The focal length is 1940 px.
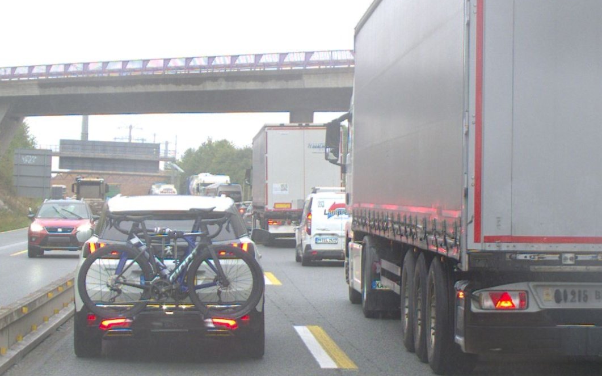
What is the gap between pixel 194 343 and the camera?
17030mm

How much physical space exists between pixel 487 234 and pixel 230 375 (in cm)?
374

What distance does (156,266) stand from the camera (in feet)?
56.1

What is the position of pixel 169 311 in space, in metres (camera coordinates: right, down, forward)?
(-1.18, 1.10, 17.47)

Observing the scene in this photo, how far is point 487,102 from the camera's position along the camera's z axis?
14043 mm

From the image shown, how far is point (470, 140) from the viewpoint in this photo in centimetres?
1416

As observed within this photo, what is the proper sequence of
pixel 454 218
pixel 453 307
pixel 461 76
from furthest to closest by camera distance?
pixel 453 307 > pixel 454 218 > pixel 461 76

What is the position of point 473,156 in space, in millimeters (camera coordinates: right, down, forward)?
(1254, -229, 14207)

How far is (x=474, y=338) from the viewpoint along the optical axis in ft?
46.3

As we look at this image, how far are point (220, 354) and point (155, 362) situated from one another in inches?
25.2

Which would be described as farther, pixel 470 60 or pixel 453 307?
pixel 453 307

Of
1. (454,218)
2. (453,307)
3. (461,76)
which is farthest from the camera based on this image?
(453,307)

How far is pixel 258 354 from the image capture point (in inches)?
721

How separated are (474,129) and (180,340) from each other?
4566mm

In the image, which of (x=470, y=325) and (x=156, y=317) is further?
(x=156, y=317)

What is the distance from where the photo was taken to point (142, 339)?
17082 millimetres

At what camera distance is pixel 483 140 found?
14.0 m

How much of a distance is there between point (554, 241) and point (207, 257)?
3.92 metres

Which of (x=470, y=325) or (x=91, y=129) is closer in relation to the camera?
(x=470, y=325)

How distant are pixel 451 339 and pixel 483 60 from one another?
3.86 m

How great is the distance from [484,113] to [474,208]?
0.69 meters

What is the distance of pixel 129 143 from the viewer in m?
17.1

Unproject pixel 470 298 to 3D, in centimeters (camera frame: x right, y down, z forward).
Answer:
(123, 80, 1416)
